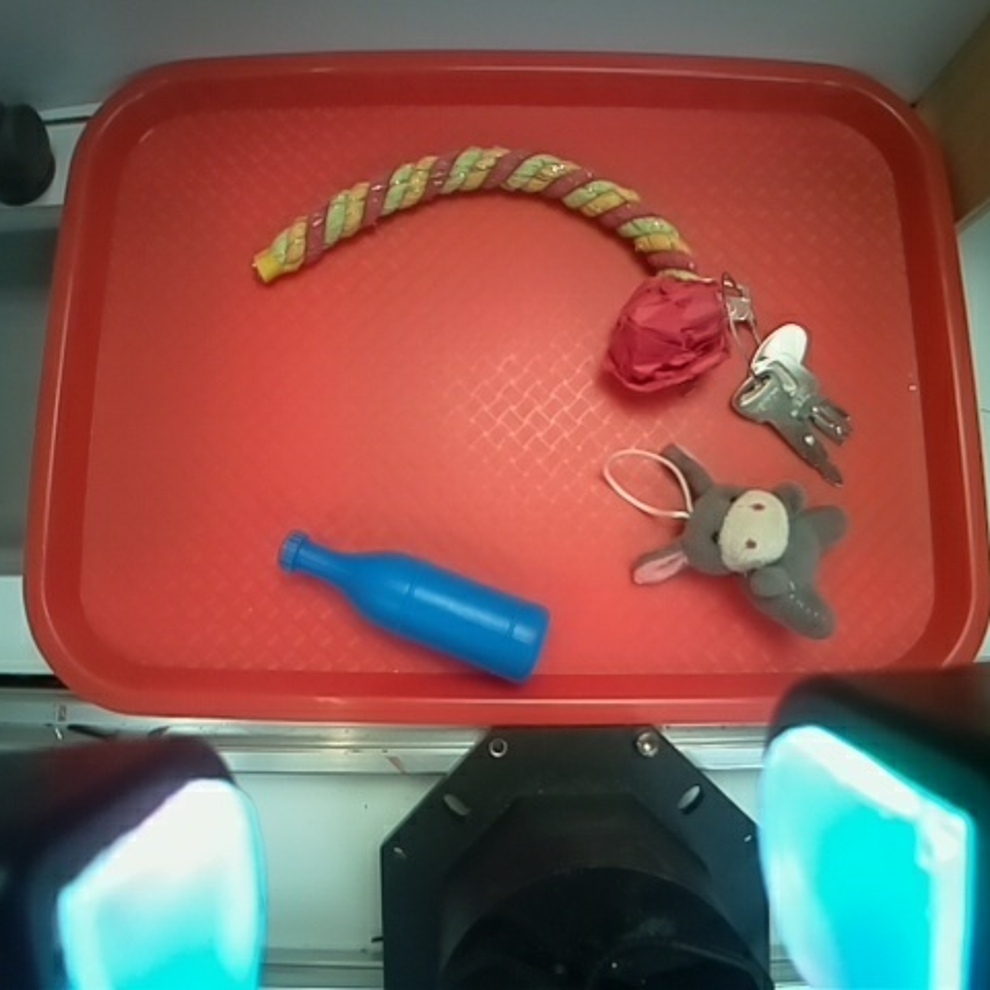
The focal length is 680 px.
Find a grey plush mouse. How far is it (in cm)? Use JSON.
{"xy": [755, 537], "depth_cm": 25.8}
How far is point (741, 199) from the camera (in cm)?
31.6
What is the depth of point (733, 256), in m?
0.313
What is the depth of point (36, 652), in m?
0.285
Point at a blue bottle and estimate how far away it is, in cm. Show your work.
Location: (423, 607)
Edges: (281, 549), (540, 650)
Span in the image = sqrt((540 - 281)^2 + (650 - 549)^2) = 278 px
Physical span ≈ 11.2 cm
Distance from the camera = focal length * physical span / span in the image = 680 * 11.2 / 278 = 27.4 cm
